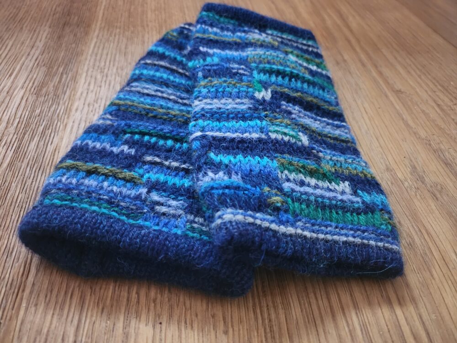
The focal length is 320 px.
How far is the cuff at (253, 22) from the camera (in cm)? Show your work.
Endpoints: (201, 8), (313, 35)
Actual span: about 8.8 cm
Span in pixels = sqrt((313 - 201)^2 + (35 - 8)^2) = 115 px
Distance from the camera = focal length * actual span / span in pixels = 320 * 8.8 / 115 = 24.5 cm
